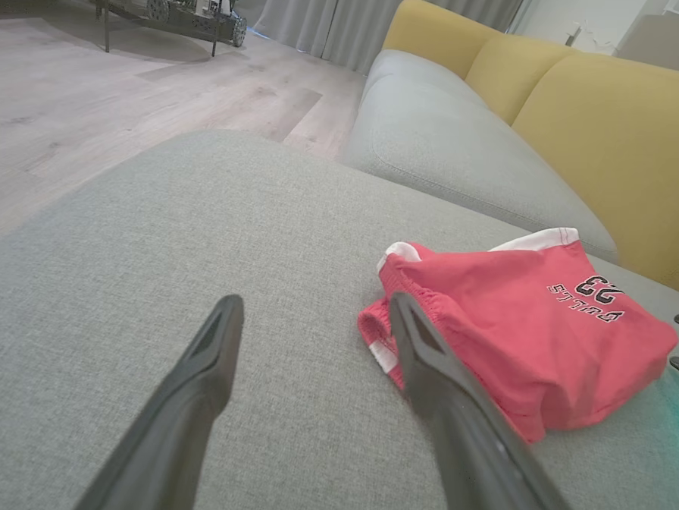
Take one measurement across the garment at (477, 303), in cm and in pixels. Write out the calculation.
Physical span: about 21.2 cm
Opposite edges: (379, 263), (655, 378)
Apparent span = sqrt((655 - 379)^2 + (378 - 263)^2) = 299 px
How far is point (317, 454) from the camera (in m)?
0.190
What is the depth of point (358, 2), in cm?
295.6
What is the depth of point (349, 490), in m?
0.182
